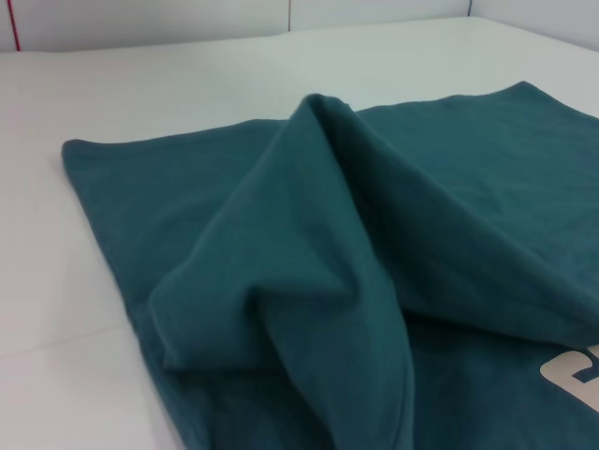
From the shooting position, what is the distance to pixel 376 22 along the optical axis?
38.47 inches

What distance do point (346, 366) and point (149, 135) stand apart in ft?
1.199

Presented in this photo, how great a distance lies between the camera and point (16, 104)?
0.595 metres

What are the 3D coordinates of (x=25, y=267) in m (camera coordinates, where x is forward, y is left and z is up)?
(0.356, 0.165, -0.024)

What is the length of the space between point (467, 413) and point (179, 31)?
711mm

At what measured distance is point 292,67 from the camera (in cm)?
74.8

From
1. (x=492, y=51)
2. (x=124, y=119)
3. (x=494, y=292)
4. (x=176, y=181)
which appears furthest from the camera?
(x=492, y=51)

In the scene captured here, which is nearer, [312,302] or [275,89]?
[312,302]

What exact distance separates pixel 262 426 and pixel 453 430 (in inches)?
3.39

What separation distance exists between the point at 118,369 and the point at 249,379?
6.6 centimetres

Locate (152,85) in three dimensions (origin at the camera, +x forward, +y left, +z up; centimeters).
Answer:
(66.1, 16.3, 16.5)

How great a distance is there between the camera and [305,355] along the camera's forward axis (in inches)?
9.88

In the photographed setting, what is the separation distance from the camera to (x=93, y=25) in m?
0.771

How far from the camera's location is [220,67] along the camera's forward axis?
28.82 inches

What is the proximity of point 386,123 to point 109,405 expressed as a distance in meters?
0.410

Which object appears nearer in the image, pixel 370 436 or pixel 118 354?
pixel 370 436

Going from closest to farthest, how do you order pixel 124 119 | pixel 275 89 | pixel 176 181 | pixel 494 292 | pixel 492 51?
pixel 494 292
pixel 176 181
pixel 124 119
pixel 275 89
pixel 492 51

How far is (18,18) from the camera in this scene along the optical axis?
2.398ft

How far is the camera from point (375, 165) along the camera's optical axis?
0.958ft

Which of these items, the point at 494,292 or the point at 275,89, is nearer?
the point at 494,292

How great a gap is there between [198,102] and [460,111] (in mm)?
283

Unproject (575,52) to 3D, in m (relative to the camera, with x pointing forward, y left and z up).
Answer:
(0.874, -0.427, 0.268)

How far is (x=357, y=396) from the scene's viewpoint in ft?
0.792
